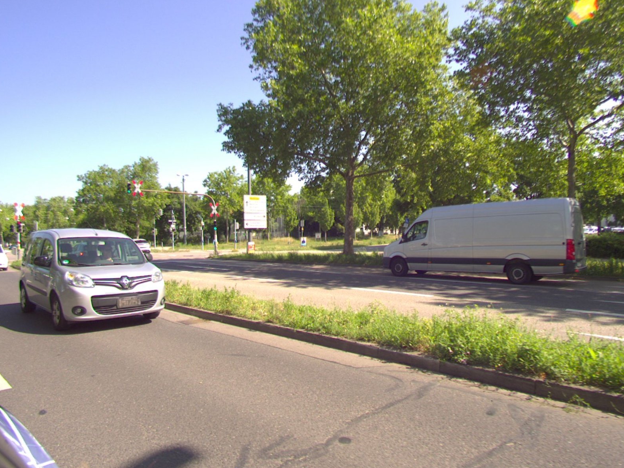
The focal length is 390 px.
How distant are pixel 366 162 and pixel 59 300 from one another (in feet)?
66.0

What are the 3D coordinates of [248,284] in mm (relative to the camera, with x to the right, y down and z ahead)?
(-2336, 1803, 14702)

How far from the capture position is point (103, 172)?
7273 cm

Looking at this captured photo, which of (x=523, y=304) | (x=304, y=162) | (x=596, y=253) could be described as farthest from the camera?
(x=304, y=162)

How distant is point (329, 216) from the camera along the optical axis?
221ft

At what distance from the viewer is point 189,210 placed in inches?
2914

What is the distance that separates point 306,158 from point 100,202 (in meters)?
60.8

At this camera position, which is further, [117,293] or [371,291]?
[371,291]

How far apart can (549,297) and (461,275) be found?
325cm

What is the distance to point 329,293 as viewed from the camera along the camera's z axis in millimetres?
11695

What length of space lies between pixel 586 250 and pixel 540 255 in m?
1.17

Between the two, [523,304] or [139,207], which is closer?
[523,304]

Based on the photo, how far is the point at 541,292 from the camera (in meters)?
11.1

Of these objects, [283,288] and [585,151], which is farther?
[585,151]

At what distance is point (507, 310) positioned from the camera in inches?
335

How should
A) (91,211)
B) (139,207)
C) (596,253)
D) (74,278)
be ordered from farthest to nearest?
(91,211)
(139,207)
(596,253)
(74,278)

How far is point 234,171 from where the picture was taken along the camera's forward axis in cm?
6855

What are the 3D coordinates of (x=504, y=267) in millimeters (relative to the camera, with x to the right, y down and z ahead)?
(6071, 1034, 12196)

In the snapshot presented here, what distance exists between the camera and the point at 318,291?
12209mm

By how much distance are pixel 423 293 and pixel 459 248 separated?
281 cm

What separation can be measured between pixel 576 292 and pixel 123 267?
38.7ft

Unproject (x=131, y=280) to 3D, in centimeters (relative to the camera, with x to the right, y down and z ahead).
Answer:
(-376, 94, 838)

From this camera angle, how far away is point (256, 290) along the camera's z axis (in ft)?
41.6
